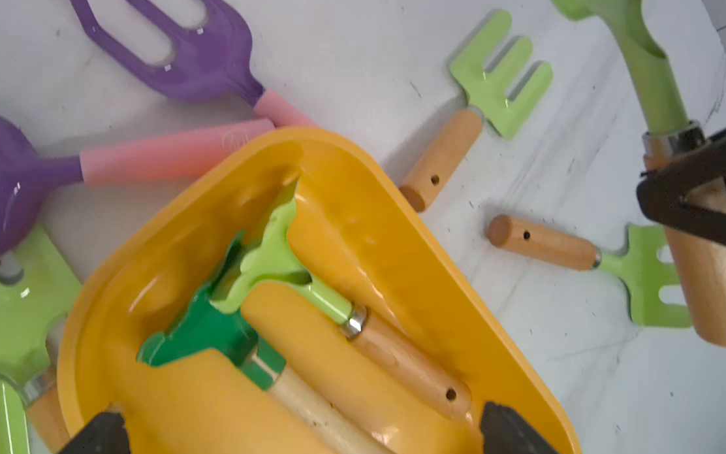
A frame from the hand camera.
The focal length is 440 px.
Q: Looking at this photo, what's the depth of the spot at (235, 434) (cm)? A rough figure will do.
A: 23
Q: How far is the spot at (256, 438) from me, looking through this camera (cm)? A rough figure will do.
A: 24
Q: Checking: how far is the spot at (229, 373) from my camera right now (cm)? A rough figure will do.
A: 23
